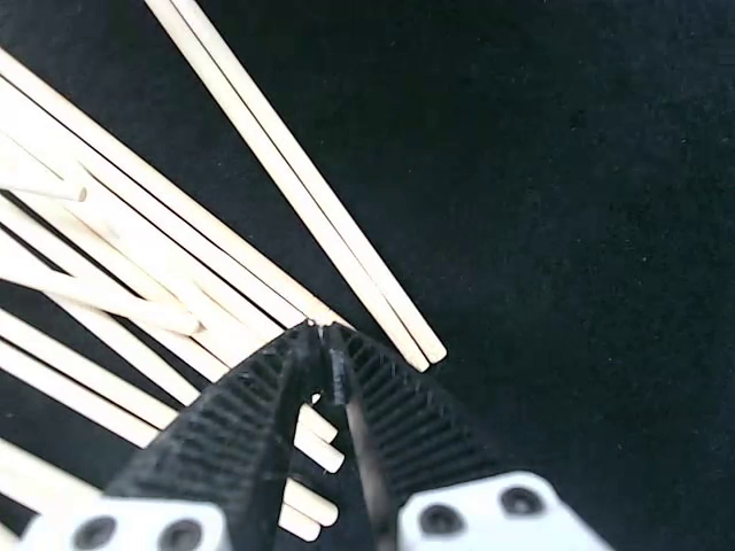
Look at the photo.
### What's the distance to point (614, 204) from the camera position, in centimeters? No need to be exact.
Approximately 16 centimeters.

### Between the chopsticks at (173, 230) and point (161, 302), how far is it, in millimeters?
It's about 21 millimeters.

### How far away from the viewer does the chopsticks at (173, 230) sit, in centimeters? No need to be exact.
I'd estimate 15 centimeters.

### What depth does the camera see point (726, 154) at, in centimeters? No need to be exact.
Estimated at 16 centimeters.

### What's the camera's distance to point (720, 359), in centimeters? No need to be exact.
Maybe 16 centimeters.

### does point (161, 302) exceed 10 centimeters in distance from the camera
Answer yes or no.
yes

